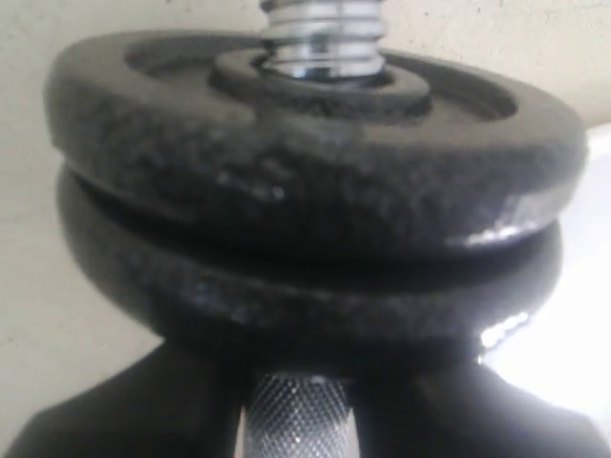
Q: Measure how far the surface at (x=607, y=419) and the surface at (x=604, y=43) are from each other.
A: 254 mm.
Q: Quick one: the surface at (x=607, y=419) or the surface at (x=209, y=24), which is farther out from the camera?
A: The surface at (x=607, y=419).
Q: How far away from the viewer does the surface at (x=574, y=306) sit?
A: 262 mm.
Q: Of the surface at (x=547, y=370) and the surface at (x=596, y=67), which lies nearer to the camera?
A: The surface at (x=596, y=67).
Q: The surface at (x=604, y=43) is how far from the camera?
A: 216 mm.
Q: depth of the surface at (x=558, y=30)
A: 197 mm.
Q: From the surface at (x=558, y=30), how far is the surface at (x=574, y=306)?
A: 150 mm.
